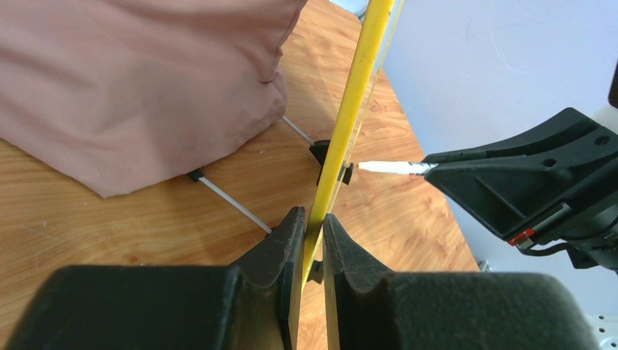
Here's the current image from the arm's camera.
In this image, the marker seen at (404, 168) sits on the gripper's right.
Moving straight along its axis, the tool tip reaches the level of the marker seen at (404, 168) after 7.6 cm.
